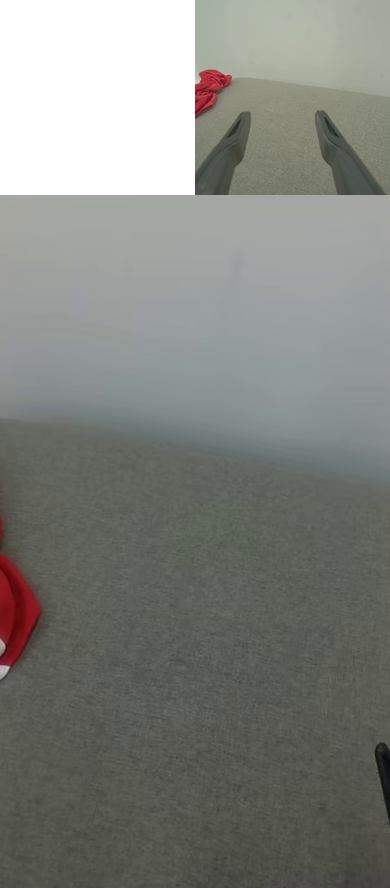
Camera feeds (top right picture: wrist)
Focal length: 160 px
So how far away from us is point 253,68 in this picture in cm? Just the number.
83.7
So how far away from us is point 216,173 in this picture in cm? Just the number.
6.5
So how far away from us is point 242,59 in this picture in cm? Just the number.
85.2
So how far away from us is point 278,138 in this picture in cm? Just the number.
27.6
So how far away from us is point 250,168 in this picture in cm? Just the number.
23.0
So how far away from us is point 268,72 in this picture in cm? Just the number.
79.5
Less than 130 cm from the camera: is that where point 198,19 is? Reply YES or NO.
YES
